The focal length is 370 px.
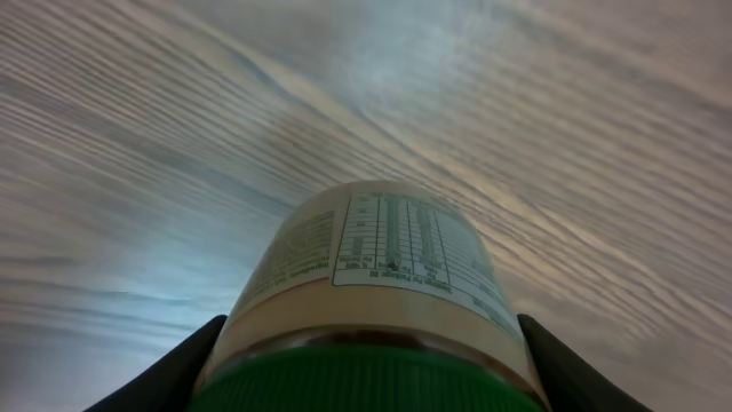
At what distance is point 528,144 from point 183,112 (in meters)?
0.214

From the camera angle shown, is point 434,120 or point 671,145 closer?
point 434,120

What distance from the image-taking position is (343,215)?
8.8 centimetres

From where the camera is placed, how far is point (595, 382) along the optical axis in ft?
0.205

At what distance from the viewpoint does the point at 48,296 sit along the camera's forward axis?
0.777 ft

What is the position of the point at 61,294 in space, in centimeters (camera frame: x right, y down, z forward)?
(-19.8, 5.6, 23.7)

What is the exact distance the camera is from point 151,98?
207mm

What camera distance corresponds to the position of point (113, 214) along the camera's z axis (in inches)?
8.86

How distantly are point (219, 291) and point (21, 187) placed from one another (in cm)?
12.7

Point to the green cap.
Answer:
[367,388]

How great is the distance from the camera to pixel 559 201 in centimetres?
26.1

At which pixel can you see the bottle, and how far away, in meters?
[389,269], 0.072 meters

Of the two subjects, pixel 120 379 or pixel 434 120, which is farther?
pixel 120 379

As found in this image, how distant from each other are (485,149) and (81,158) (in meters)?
0.243

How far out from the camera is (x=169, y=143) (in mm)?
216

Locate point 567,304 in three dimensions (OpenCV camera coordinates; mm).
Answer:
(158, 77, 291)

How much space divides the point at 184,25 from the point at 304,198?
116mm

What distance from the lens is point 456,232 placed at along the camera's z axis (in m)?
0.092

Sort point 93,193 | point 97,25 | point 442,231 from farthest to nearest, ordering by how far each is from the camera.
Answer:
1. point 93,193
2. point 97,25
3. point 442,231
